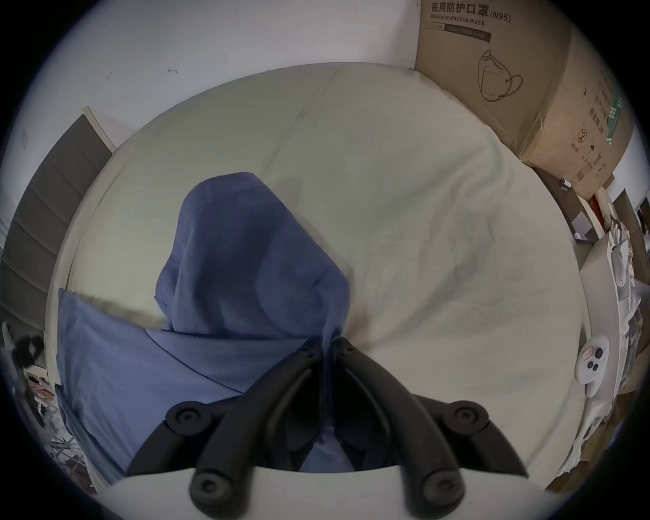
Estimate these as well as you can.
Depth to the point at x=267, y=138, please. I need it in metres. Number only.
0.198
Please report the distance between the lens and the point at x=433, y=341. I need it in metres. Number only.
0.103
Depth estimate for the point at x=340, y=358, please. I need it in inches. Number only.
3.2
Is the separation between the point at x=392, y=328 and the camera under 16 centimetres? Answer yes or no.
yes
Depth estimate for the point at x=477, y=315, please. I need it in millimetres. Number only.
106
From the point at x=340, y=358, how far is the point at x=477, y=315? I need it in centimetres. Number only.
10.6
